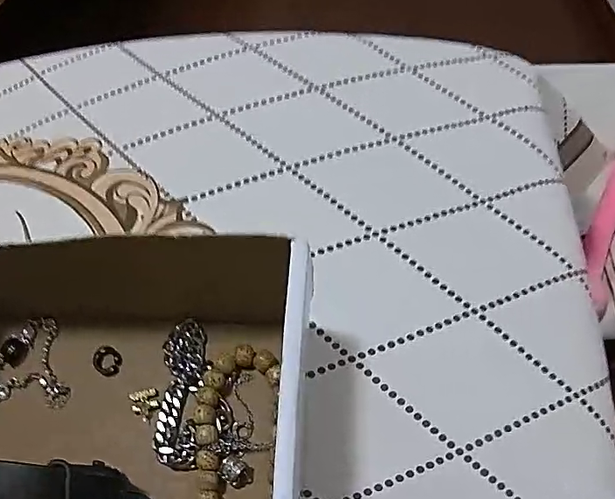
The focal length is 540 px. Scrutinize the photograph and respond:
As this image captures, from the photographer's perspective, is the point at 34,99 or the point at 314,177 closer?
the point at 314,177

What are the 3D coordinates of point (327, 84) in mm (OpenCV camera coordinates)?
(10, -104, 328)

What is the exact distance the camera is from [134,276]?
8.30 inches

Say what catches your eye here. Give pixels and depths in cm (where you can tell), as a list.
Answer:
- wooden bead bracelet (211, 451)
- small dark ring (108, 358)
- thin silver bracelet (23, 365)
- white quilted table (430, 273): 25.5 cm
- chunky silver chain (179, 396)
- black strap (9, 488): 16.0 cm

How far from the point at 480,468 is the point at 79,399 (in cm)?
18.3

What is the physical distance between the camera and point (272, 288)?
0.702ft

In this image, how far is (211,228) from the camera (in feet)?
0.898

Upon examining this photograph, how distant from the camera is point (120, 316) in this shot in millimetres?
241

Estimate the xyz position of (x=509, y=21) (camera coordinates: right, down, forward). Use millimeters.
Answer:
(439, -544, 1104)

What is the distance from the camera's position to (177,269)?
0.205 metres

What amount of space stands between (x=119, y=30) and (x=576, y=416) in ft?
3.934

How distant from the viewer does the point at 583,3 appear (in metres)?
1.155

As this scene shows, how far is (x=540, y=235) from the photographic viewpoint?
10.41 inches

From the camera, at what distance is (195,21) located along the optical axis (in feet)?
3.613

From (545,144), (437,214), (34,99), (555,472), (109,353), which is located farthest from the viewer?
(34,99)

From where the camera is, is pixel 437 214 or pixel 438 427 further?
pixel 437 214

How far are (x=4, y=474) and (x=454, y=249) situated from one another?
0.225 m

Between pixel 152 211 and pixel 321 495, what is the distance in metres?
0.169
